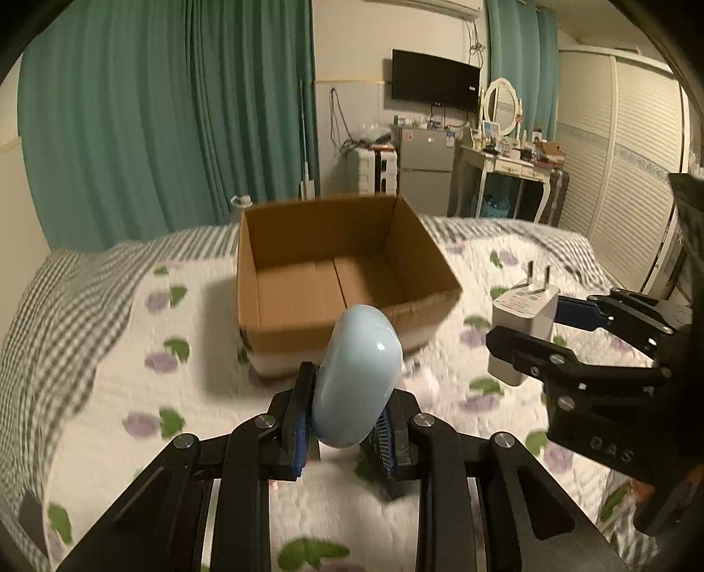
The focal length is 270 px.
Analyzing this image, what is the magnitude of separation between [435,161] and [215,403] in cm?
183.8

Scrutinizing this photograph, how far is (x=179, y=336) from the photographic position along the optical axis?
305 millimetres

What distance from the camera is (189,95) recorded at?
4.293ft

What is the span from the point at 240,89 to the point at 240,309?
2.123 m

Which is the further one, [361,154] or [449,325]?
[361,154]

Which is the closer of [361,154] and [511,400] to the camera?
[511,400]

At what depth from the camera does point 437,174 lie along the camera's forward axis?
1.622 meters

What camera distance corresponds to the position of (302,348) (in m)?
0.231

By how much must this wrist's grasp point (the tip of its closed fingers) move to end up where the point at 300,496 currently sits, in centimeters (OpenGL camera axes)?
(-3.5, -13.1, -5.2)

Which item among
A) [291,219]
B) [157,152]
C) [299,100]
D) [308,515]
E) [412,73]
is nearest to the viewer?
[308,515]

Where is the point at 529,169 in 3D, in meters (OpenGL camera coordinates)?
(1.406, 0.981, -1.494)

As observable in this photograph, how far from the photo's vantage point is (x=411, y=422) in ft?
0.251

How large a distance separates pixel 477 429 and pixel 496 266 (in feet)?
1.044

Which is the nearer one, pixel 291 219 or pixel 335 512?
pixel 335 512

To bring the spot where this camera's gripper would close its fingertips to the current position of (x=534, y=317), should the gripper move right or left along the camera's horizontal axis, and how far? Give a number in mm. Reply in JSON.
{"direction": "right", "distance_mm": 102}

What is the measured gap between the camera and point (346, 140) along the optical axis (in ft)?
5.827

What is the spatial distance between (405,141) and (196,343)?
167.3 centimetres

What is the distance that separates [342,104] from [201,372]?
2018 mm

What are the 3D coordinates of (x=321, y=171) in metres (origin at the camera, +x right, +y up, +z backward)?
(-0.159, 1.000, -1.939)

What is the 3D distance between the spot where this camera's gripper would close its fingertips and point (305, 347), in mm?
105

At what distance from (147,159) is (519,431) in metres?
1.670

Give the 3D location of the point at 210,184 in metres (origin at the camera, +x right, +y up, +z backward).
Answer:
(-1.053, 0.929, -1.839)

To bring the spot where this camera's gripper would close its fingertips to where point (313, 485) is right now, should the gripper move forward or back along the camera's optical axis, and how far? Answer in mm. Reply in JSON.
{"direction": "forward", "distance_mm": 64}

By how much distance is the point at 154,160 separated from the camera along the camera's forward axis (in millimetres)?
1061

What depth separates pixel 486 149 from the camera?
4.951 feet

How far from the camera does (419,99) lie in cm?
152.7

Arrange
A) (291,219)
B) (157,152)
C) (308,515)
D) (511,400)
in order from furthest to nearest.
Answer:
(157,152) > (291,219) > (511,400) > (308,515)
